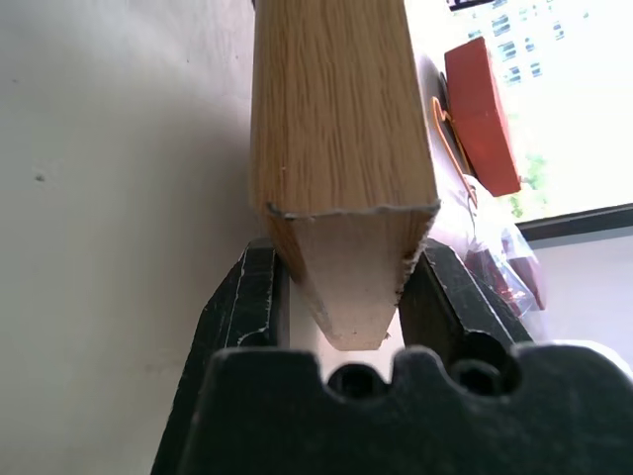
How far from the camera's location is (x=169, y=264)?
11.4 centimetres

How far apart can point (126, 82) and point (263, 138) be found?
75mm

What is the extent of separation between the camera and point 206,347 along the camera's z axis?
6.5 centimetres

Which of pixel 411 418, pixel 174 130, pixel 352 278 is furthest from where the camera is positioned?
pixel 174 130

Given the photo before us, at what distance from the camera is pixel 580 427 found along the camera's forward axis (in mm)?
47

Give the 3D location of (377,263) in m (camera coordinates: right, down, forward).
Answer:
(0.012, 0.005, 0.071)

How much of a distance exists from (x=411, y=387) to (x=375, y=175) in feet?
0.105

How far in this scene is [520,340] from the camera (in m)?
0.062

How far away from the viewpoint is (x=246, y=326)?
0.219ft

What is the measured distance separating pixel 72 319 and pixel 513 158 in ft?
1.517

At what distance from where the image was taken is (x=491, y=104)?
0.398 meters

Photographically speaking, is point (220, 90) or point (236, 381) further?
point (220, 90)

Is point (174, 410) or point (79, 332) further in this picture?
point (79, 332)

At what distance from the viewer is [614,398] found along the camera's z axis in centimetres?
5.1

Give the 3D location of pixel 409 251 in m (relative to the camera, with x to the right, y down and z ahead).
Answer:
(0.017, 0.003, 0.068)

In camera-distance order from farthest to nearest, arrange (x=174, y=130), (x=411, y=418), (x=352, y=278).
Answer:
(x=174, y=130) > (x=352, y=278) > (x=411, y=418)

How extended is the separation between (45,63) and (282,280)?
8.4 cm

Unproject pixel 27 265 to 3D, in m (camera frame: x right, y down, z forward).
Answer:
(-0.063, 0.006, 0.085)

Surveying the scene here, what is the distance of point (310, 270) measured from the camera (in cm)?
7.2

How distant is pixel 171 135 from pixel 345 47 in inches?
3.04

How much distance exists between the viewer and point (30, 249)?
86mm

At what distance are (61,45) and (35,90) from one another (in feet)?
0.058
